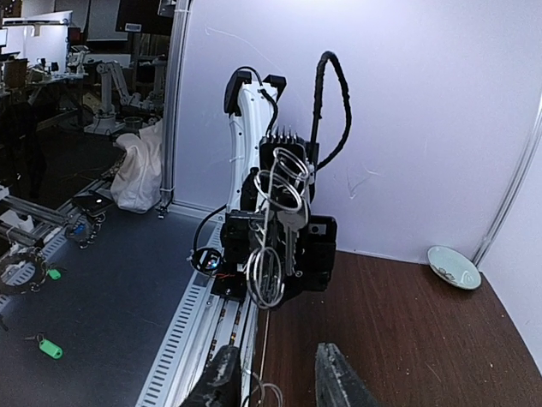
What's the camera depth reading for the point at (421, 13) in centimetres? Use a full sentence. The camera sees the point at (421, 13) at a depth of 52.1 cm.
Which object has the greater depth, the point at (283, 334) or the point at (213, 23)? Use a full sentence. Of the point at (283, 334) and the point at (213, 23), the one with the larger depth is the point at (213, 23).
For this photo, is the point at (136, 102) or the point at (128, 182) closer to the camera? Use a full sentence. Between the point at (136, 102) and the point at (128, 182), the one more in the foreground is the point at (128, 182).
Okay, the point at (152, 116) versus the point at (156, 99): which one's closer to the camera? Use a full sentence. Looking at the point at (152, 116) and the point at (156, 99), the camera sits closer to the point at (152, 116).
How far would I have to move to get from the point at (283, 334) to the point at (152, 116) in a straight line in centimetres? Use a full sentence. The real-world distance between the point at (283, 334) and the point at (152, 116) is approximately 103.7 cm.
